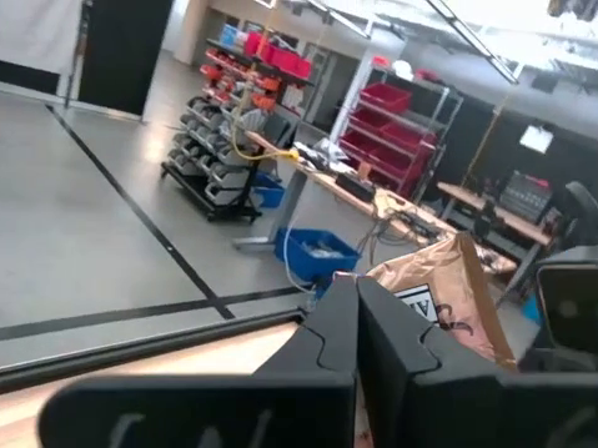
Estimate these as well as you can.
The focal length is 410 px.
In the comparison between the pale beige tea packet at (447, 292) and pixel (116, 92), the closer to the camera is the pale beige tea packet at (447, 292).
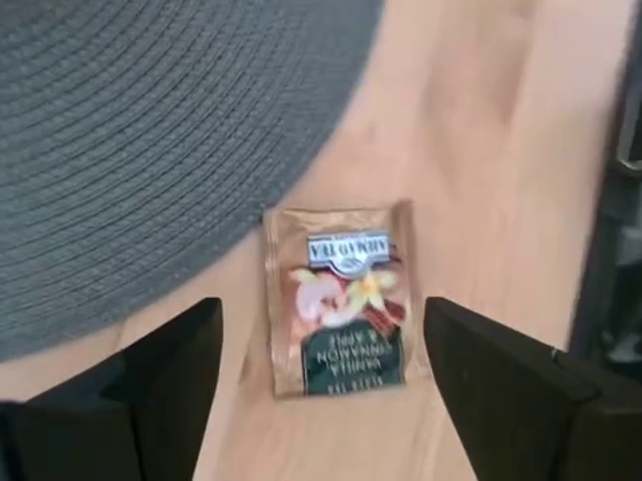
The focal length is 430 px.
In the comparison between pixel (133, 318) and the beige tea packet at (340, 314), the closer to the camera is pixel (133, 318).
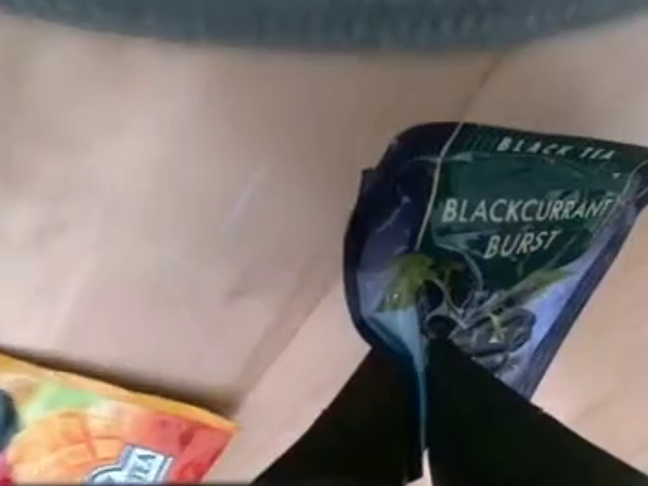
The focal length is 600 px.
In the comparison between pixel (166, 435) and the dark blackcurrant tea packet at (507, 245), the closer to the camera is the dark blackcurrant tea packet at (507, 245).
